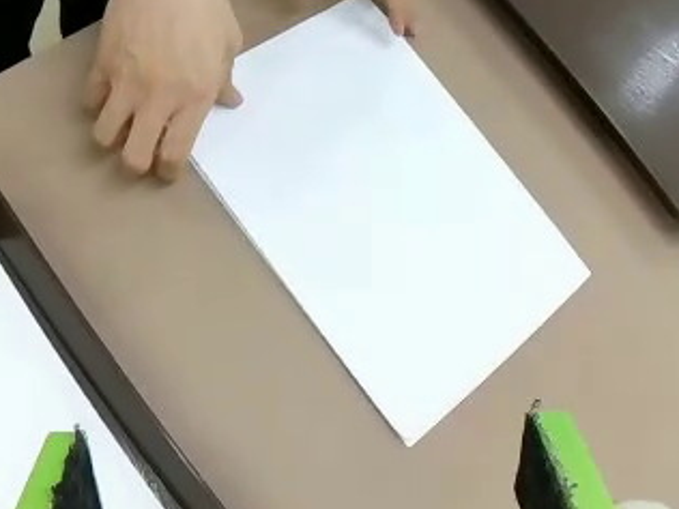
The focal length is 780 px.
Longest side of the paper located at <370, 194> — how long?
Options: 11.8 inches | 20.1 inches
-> 11.8 inches
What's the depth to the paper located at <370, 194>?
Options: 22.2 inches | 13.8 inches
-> 22.2 inches
